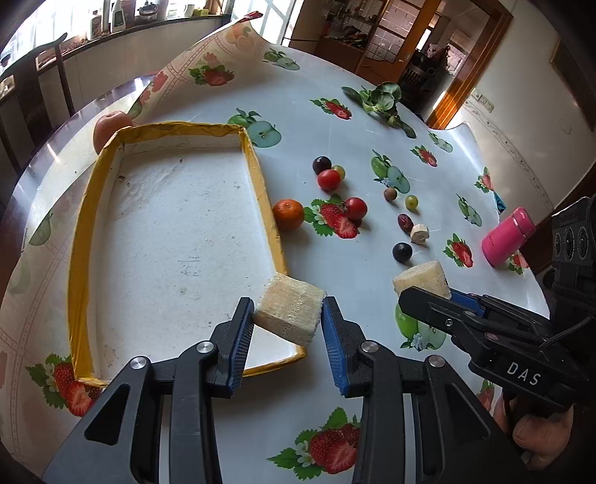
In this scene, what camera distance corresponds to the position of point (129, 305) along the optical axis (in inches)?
6.67

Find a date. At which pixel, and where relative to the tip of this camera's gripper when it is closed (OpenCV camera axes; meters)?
(405, 222), offset (0.179, -0.068, 0.179)

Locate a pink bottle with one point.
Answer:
[506, 236]

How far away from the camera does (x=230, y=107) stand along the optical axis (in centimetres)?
34.0

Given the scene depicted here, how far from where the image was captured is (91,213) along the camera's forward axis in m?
0.170

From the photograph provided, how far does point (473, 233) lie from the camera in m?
0.376

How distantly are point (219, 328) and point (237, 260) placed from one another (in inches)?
5.33

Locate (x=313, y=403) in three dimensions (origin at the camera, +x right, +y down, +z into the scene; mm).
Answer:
(24, 141, 167)

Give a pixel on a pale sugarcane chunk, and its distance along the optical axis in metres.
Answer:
(288,312), 0.109 metres

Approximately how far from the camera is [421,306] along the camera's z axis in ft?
0.418

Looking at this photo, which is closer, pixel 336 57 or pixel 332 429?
pixel 332 429

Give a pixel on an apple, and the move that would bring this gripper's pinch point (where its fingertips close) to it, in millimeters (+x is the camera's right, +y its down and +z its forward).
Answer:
(108, 126), offset (-243, -196, 81)

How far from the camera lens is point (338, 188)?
325 millimetres

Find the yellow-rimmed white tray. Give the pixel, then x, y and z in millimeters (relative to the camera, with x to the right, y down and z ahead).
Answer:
(260, 178), at (-28, -70, 238)

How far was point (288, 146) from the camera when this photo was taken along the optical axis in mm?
338

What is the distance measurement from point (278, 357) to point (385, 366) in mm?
139

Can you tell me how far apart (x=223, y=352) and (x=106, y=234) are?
8.49 inches

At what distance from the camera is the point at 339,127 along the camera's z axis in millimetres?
383

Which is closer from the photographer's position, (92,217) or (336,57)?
(92,217)

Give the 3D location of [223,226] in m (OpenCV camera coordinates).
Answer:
(-0.068, -0.020, 0.240)

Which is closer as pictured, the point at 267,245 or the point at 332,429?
the point at 332,429

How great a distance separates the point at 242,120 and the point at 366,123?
0.266 meters
